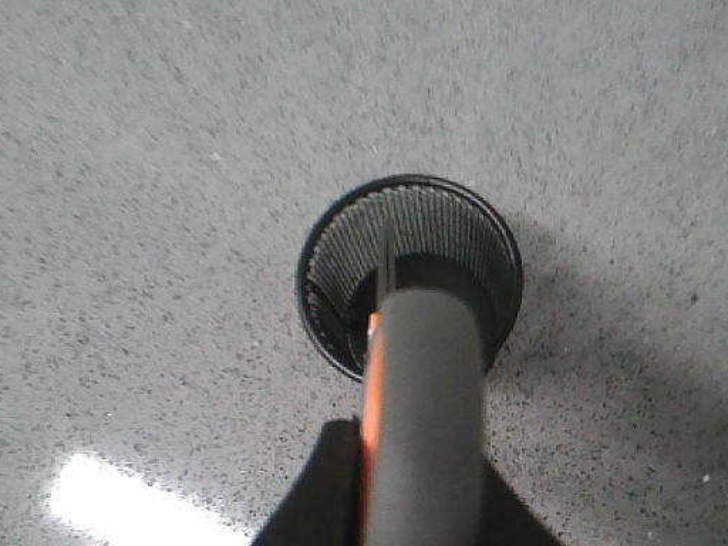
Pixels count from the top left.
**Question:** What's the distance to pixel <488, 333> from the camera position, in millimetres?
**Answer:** 323

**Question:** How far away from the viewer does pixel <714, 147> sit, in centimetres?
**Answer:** 36.8

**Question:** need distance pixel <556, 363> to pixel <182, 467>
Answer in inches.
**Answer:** 7.7

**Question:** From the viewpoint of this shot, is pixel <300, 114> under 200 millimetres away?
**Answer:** no

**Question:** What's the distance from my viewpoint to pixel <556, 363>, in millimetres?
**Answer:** 345

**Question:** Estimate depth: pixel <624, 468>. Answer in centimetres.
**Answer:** 32.6

